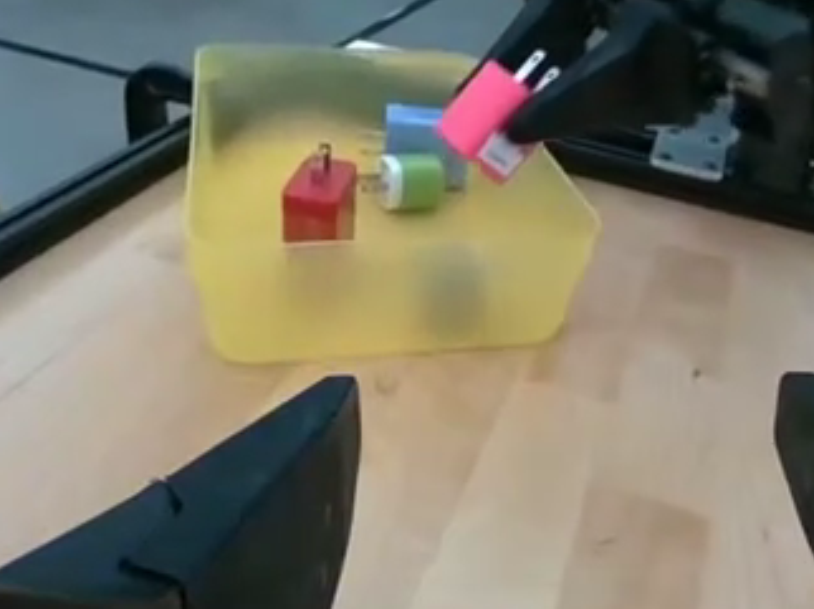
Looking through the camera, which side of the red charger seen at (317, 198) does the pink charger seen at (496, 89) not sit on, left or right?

left

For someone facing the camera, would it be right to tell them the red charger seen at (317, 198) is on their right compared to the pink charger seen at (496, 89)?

yes

